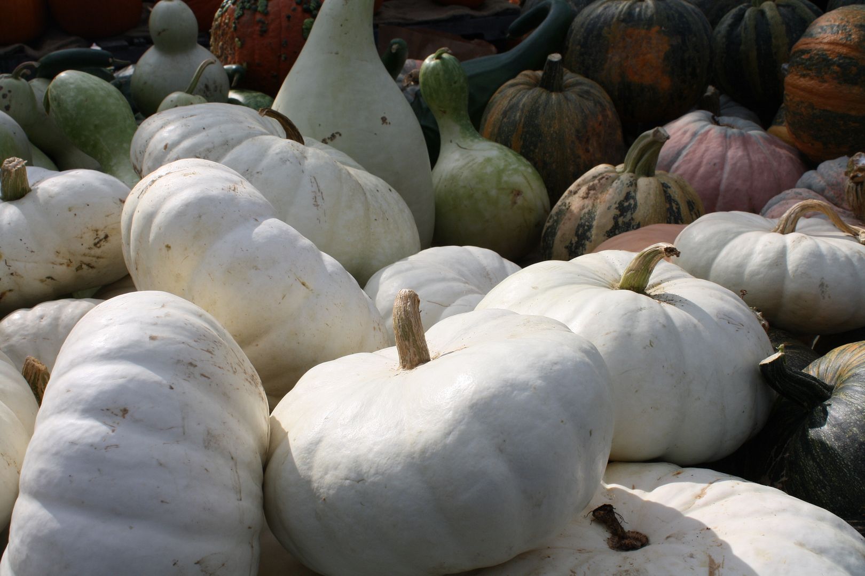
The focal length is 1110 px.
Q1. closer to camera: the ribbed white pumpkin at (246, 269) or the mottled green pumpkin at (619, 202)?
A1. ribbed white pumpkin

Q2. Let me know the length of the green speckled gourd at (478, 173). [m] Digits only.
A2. 0.312

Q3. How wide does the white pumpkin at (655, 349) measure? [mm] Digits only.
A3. 245

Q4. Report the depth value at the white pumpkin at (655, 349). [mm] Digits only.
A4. 990

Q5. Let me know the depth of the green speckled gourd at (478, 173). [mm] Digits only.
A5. 1553

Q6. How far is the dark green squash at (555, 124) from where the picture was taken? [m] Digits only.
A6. 1.692

